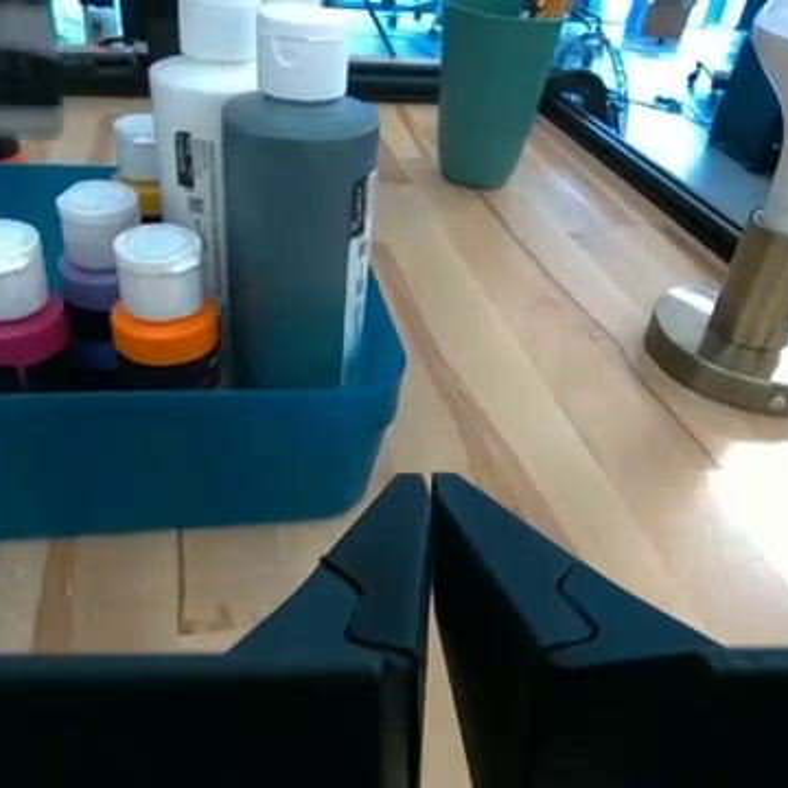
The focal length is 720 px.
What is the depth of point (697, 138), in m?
3.73
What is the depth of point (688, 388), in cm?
36.0
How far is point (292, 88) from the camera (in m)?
0.20
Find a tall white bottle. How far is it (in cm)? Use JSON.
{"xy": [206, 75], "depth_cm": 23.3}
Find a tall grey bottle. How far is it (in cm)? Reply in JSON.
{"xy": [298, 130], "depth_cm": 20.4}
